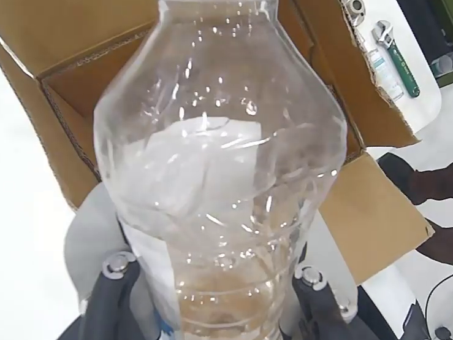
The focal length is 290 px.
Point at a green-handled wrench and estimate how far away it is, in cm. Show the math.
Position in the image: (384, 29)
Edge pixels: (378, 21), (411, 97)
Size in the image = sqrt((411 - 378)**2 + (97 - 21)**2) = 83 px
True size ~ 15.4 cm
Depth = focal length * true size / size in the image = 290 * 15.4 / 83 = 53.8 cm
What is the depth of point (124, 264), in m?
0.093
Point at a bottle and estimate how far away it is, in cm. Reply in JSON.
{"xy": [452, 61], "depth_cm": 98.0}
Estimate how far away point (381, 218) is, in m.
0.309
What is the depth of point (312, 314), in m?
0.083
